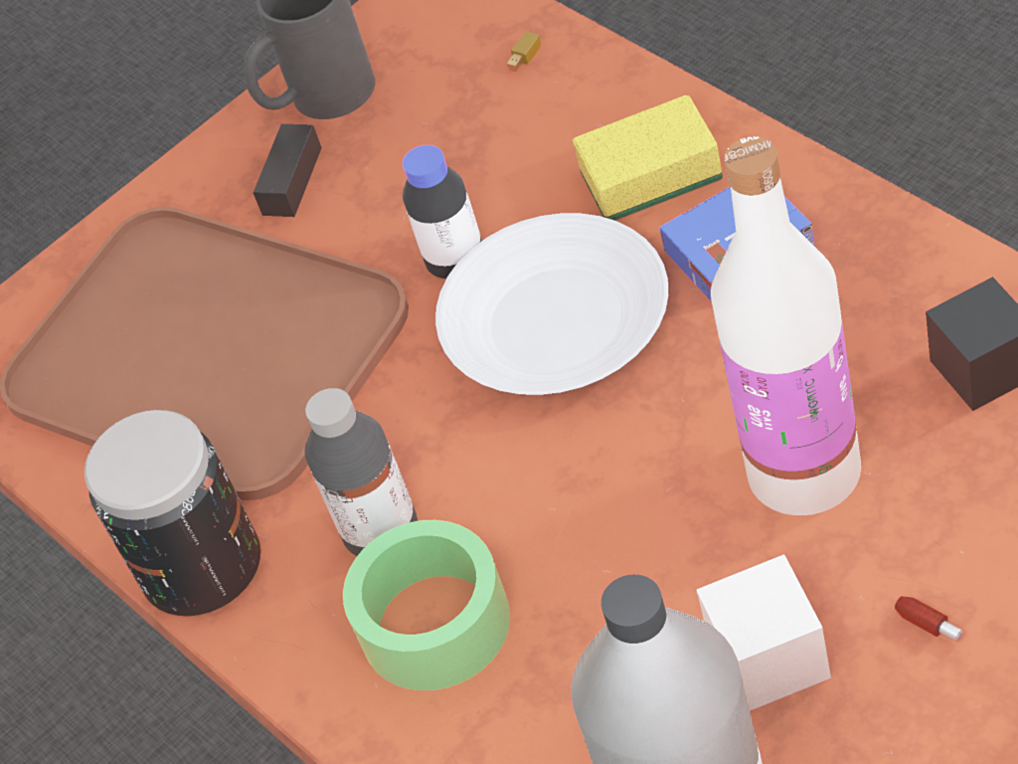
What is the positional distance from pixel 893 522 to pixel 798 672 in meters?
0.14

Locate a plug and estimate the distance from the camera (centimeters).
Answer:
(927, 618), 141.1 centimeters

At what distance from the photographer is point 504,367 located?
1614 mm

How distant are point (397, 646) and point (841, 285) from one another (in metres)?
0.42

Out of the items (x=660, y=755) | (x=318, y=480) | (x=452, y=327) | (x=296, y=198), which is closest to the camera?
(x=660, y=755)

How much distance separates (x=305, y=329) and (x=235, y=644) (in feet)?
0.89

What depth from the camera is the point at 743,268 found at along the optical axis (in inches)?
52.73

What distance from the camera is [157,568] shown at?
149.3 centimetres

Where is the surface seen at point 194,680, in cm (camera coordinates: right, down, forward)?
(-34.3, 32.6, 248.0)

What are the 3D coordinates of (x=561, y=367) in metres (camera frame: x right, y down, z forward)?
(0.037, -0.010, 1.610)

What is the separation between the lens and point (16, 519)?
2674mm

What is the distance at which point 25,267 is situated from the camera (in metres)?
1.79

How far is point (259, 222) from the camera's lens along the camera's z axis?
5.799ft

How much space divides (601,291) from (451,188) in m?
0.13

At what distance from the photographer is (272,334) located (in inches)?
66.39

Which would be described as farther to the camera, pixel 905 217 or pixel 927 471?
pixel 905 217

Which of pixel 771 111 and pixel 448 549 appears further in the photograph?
pixel 771 111

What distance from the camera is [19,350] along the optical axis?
67.62 inches
